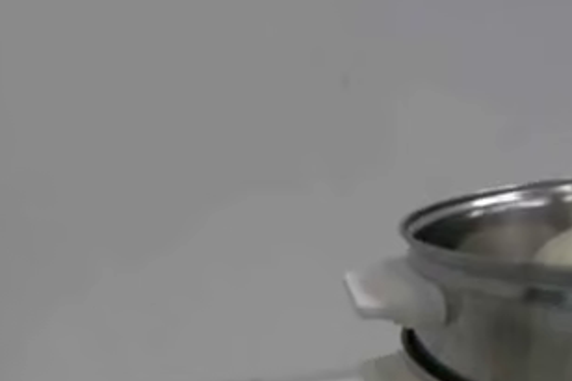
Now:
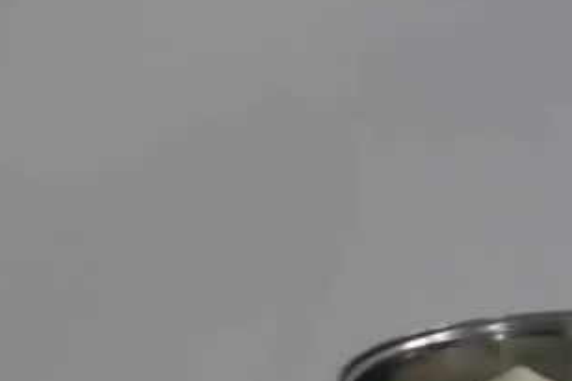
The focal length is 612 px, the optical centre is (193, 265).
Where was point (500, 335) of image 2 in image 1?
[570, 196]
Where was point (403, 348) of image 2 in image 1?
[471, 206]
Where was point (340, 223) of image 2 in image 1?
[402, 96]
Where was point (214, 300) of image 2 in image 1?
[268, 174]
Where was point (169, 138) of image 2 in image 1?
[226, 4]
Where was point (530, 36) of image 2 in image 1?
out of view
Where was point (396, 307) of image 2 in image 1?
[455, 185]
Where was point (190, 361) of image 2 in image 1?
[243, 236]
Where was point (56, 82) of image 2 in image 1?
out of view
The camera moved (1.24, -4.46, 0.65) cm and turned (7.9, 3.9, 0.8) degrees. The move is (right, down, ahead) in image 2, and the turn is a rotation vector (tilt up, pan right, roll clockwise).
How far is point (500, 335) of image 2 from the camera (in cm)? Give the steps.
Match in image 1: (570, 196)
Lens distortion: small
Corrected for the turn = (570, 196) rotated by (-7.9, -3.9, -0.8) degrees = (512, 277)
Parallax in y = 277 - 335 = -58 px
Pixels from centre = 277 - 265 = 12 px
Depth = (focal length * move down - pixels from centre * move ahead) / parallax = (612 * (-4.46) - 12 * 0.65) / (-58) = (-2729.52 - 7.8) / (-58) = -2737.32 / (-58) = 47.2 cm
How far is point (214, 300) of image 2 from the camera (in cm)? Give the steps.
Match in image 1: (268, 174)
Lens distortion: small
Corrected for the turn = (268, 174) rotated by (-7.9, -3.9, -0.8) degrees = (225, 259)
Parallax in y = 259 - 300 = -41 px
Pixels from centre = 259 - 265 = -6 px
Depth = (focal length * move down - pixels from centre * move ahead) / parallax = (612 * (-4.46) - (-6) * 0.65) / (-41) = (-2729.52 - (-3.9)) / (-41) = -2725.62 / (-41) = 66.5 cm
